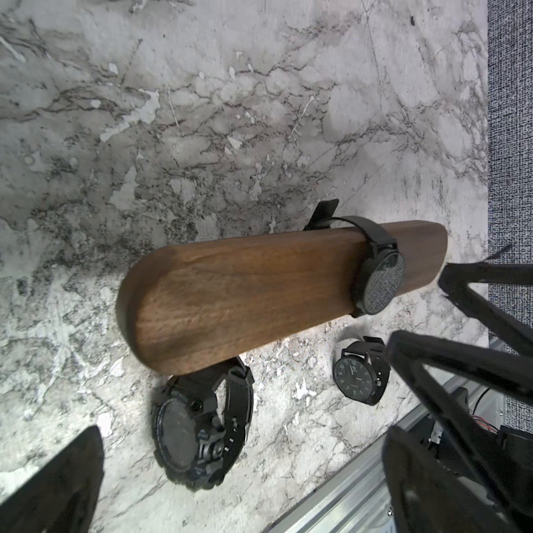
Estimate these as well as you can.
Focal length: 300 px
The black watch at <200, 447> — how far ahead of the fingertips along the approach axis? about 4.1cm
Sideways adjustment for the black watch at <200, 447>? left 2.0cm
